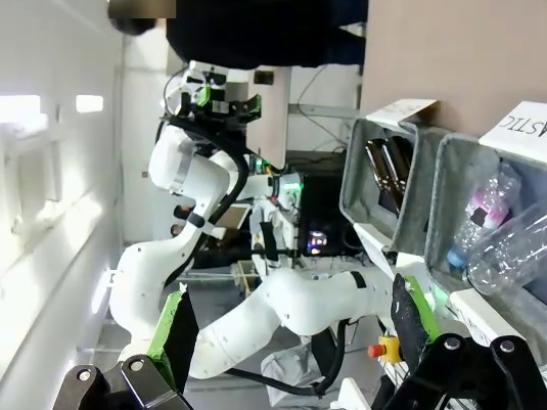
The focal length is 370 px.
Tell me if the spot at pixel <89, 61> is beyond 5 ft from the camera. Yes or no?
Yes.
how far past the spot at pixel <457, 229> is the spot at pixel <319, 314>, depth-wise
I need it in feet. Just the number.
0.9
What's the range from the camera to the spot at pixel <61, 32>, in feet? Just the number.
8.9
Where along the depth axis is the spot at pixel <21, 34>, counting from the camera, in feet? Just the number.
6.6
